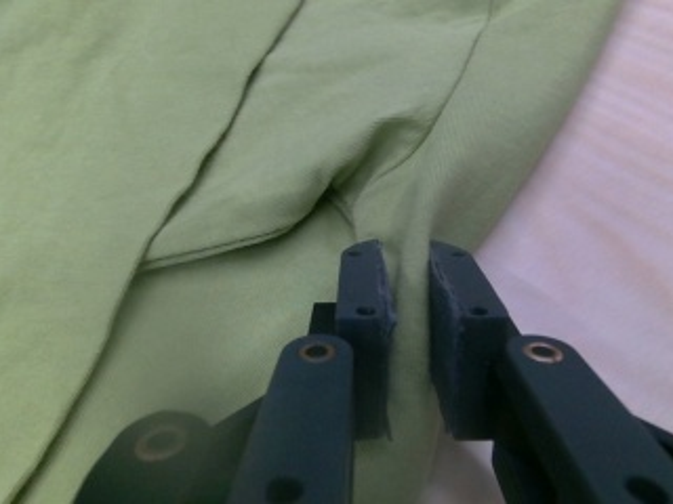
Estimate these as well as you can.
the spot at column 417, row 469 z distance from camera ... 77mm
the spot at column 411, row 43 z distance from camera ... 163mm
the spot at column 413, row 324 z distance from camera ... 90mm
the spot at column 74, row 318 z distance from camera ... 103mm
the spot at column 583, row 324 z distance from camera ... 105mm
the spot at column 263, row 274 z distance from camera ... 104mm
